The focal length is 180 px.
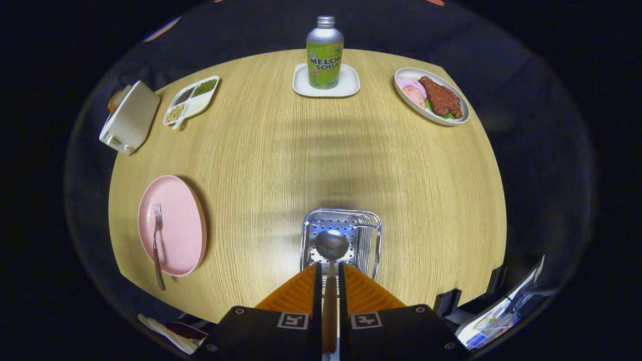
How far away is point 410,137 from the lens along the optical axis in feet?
0.977

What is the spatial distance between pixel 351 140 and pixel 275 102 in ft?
0.587

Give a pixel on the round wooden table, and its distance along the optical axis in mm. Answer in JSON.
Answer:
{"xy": [315, 152], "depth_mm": 289}

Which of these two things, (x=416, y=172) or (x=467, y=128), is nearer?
(x=416, y=172)

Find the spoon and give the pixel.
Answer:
(331, 245)

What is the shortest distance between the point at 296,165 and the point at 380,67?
384mm

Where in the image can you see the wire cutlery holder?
[371, 229]

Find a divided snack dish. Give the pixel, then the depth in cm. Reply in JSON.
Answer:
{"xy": [191, 100], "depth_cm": 32.0}

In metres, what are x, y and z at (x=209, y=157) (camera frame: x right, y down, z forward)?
(-0.207, -0.053, 0.290)

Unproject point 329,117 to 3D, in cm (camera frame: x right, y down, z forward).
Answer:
(1.4, -13.1, 31.2)

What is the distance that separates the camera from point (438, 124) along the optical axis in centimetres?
30.9

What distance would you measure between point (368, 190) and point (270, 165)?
160mm

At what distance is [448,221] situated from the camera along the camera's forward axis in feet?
0.810

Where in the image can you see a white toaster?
(130, 118)

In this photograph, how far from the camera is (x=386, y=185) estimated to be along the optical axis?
27.0 cm

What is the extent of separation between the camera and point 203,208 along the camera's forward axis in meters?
0.261

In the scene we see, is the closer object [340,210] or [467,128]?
[340,210]

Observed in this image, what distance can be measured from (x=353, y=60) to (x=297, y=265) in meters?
0.552

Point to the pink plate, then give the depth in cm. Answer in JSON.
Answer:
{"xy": [184, 229], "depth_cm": 24.3}

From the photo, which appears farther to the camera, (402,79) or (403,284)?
(402,79)

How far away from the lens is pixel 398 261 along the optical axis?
230 mm

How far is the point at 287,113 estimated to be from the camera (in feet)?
1.038

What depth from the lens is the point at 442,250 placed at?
23.1 cm
